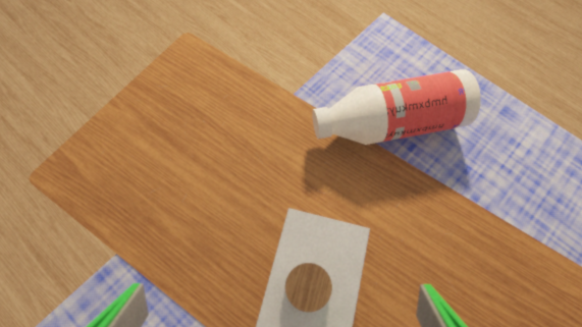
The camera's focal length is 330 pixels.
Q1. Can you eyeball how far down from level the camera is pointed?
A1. approx. 66°

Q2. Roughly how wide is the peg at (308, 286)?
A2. approx. 34 mm

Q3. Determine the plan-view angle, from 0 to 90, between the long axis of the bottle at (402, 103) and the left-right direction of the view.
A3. approx. 11°

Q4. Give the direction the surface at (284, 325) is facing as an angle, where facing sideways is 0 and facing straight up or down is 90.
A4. approx. 90°

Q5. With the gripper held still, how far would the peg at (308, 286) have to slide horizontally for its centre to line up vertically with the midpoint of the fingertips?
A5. approx. 19 mm

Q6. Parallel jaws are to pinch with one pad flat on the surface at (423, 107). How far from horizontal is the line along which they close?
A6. approx. 57°

